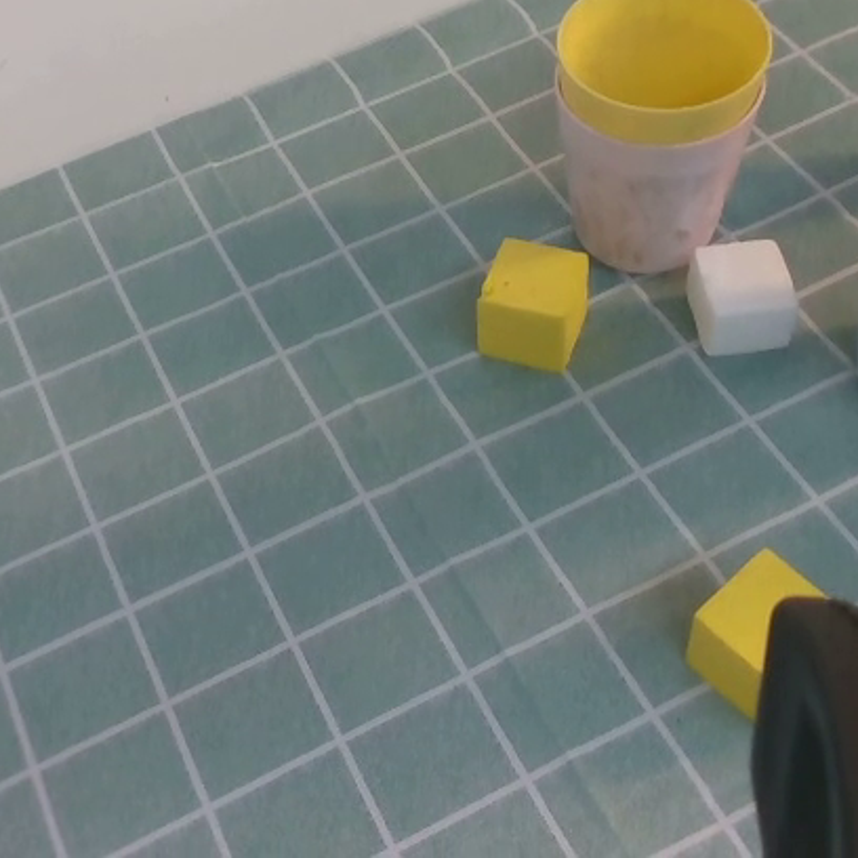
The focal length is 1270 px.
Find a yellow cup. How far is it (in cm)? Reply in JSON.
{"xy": [661, 49], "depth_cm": 50.9}
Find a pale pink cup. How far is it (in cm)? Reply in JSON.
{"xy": [648, 205], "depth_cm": 50.0}
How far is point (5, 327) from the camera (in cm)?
57.0
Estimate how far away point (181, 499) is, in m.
0.502
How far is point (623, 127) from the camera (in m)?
0.472
